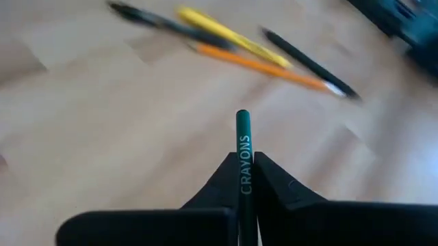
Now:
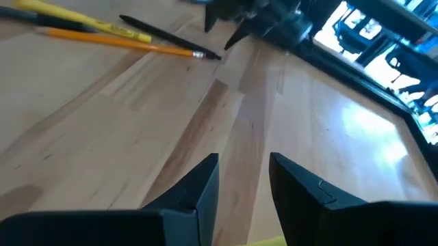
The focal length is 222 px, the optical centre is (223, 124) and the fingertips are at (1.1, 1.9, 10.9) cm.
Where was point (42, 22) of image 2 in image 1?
[194, 36]
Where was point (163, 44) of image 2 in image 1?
[297, 69]
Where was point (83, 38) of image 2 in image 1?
[225, 58]
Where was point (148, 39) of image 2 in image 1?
[283, 63]
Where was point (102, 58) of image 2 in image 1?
[237, 83]
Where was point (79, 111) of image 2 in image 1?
[206, 145]
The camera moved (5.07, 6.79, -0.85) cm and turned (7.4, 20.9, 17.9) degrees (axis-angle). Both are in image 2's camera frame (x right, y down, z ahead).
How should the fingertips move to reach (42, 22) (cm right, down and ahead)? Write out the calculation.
In image 1: (194, 36)
Lens distortion: small
Without the rotation = (194, 36) rotated by (-7.4, -20.9, -17.9) degrees = (82, 85)
Shift in y = 85 − 22 = 63 px
Pixels from centre = 85 − 124 = -39 px
Depth = (focal length × move down − pixels from centre × move ahead) / shift = (222 × 6.79 − (-39) × (-0.85)) / 63 = (1507.38 − 33.15) / 63 = 1474.23 / 63 = 23.4 cm
Right of the camera ≈ -19.3 cm
Down from the camera ≈ -10.9 cm
Offset = (right, down, depth) − fingertips = (-19.3, -10.9, 23.4) − (1.1, 1.9, 10.9) = (-20.4, -12.8, 12.5) cm
If I closed now, would that point be between the fingertips? no
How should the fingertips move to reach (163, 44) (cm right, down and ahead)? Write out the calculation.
In image 1: (297, 69)
Lens distortion: small
Without the rotation = (297, 69) rotated by (-7.4, -20.9, -17.9) degrees = (199, 94)
Shift in y = 94 − 44 = 50 px
Pixels from centre = 94 − 124 = -30 px
Depth = (focal length × move down − pixels from centre × move ahead) / shift = (222 × 6.79 − (-30) × (-0.85)) / 50 = (1507.38 − 25.5) / 50 = 1481.88 / 50 = 29.6 cm
Right of the camera = (x − centre x) × depth / focal length = (163 − 223) × 29.6 / 222 = -8.0 cm
Down from the camera = (y − centre y) × depth / focal length = (44 − 124) × 29.6 / 222 = -10.7 cm
Offset = (right, down, depth) − fingertips = (-8.0, -10.7, 29.6) − (1.1, 1.9, 10.9) = (-9.1, -12.6, 18.7) cm
If I closed now, would that point be between the fingertips? no
